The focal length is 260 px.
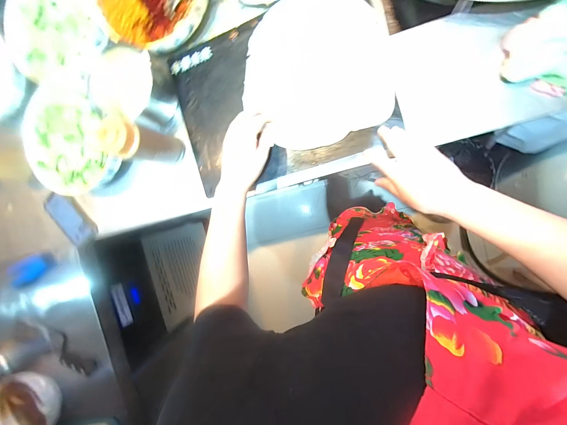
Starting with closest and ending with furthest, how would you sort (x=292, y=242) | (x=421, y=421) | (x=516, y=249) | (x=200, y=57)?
(x=421, y=421), (x=516, y=249), (x=200, y=57), (x=292, y=242)

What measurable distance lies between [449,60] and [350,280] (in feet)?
1.354

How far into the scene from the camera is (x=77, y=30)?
22.76 inches

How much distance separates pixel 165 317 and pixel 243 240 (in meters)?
0.654

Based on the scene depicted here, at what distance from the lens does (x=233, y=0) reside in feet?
1.692

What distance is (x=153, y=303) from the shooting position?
2.794 ft

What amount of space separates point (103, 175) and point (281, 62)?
1.426 feet

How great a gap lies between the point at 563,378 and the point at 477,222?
18.5 cm

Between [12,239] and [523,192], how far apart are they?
143.8 centimetres

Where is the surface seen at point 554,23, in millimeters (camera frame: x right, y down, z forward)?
(402, -280, 388)

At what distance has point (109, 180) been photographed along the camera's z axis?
0.584 metres

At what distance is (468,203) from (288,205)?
1046 mm

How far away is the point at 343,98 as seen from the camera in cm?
51.0

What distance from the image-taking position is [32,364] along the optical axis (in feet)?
2.276

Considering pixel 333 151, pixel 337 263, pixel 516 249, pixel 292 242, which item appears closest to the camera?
pixel 516 249

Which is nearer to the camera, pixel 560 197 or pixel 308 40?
pixel 308 40

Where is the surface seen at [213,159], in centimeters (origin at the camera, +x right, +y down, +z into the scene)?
(-14.4, -10.8, 53.6)

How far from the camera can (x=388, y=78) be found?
1.609ft

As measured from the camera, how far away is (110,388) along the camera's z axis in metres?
0.720

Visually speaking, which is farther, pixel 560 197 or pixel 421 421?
pixel 560 197

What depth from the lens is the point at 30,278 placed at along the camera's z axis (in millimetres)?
688

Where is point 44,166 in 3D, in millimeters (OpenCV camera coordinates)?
(-528, -102, 580)

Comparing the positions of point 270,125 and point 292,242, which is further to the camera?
point 292,242
